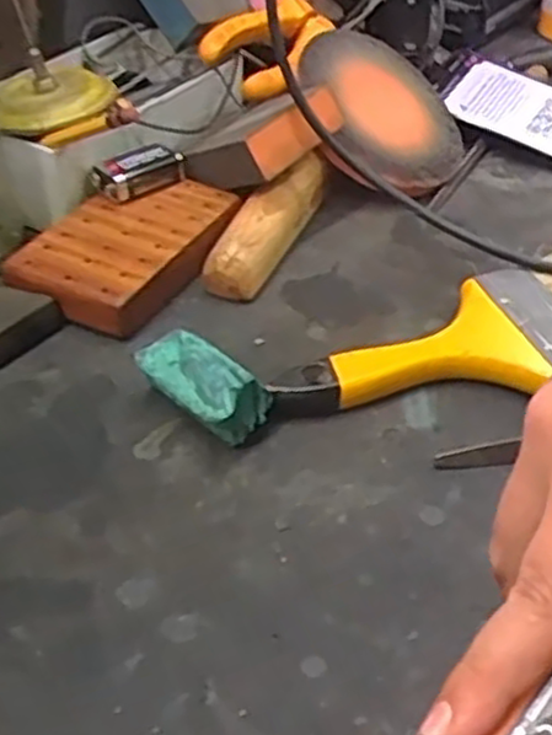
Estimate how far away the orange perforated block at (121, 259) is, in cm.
49.4
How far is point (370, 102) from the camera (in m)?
0.571
